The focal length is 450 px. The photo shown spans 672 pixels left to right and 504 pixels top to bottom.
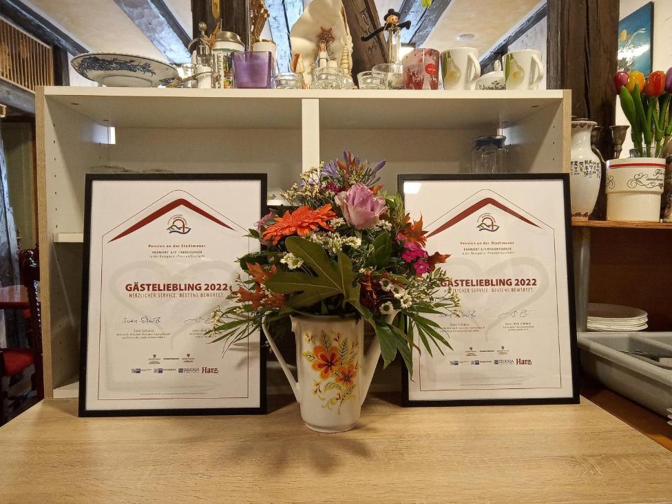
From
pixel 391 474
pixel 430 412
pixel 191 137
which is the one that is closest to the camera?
pixel 391 474

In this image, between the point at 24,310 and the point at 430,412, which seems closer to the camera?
the point at 430,412

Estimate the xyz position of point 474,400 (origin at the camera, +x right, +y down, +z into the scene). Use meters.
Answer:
(0.29, 0.31, 0.93)

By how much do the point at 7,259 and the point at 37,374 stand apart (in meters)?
1.65

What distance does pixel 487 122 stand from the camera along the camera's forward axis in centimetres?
118

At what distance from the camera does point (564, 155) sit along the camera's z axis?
99cm

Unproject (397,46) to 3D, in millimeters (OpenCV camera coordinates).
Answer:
(159, -532, 1165)

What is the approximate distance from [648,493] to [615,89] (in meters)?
1.12

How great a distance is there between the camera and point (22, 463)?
72cm

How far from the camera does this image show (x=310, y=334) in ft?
2.64

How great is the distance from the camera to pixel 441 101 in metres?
0.97

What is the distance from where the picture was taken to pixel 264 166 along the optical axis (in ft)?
4.03

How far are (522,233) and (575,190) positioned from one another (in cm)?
22

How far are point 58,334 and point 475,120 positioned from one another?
1.11 meters

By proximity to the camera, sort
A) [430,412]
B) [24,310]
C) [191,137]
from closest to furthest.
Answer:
[430,412], [191,137], [24,310]

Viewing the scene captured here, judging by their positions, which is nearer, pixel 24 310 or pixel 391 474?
pixel 391 474

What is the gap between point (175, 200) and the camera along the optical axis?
0.95m

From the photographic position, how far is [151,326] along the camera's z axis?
0.92 m

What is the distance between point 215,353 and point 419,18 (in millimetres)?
3908

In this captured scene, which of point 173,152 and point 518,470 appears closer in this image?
point 518,470

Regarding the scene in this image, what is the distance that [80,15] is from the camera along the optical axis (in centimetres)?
389

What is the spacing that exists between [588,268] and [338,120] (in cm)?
72

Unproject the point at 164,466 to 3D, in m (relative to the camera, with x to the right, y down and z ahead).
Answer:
(-0.28, 0.35, 0.72)
